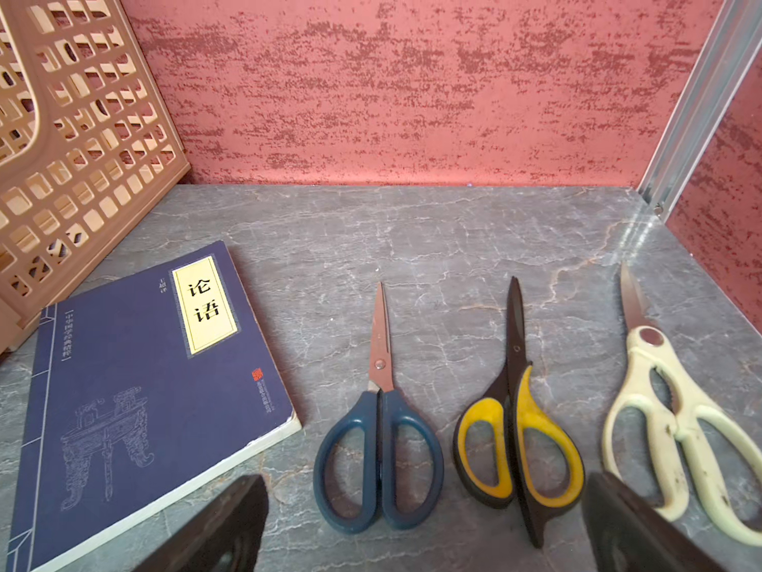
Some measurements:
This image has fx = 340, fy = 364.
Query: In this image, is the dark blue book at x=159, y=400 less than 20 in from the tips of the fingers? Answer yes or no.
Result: Yes.
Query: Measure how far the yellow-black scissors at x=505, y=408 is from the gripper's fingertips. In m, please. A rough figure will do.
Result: 0.12 m, roughly.
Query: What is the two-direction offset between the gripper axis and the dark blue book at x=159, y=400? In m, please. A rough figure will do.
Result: To line the gripper up with the dark blue book at x=159, y=400 in its own frame, it should move 0.16 m to the left and 0.05 m down.
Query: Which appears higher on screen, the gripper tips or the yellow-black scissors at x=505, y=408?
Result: In the shot, the yellow-black scissors at x=505, y=408 appears higher than the gripper tips.
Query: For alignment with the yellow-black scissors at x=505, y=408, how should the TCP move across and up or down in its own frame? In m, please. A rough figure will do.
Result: Shift 0.05 m to the right and 0.06 m down.
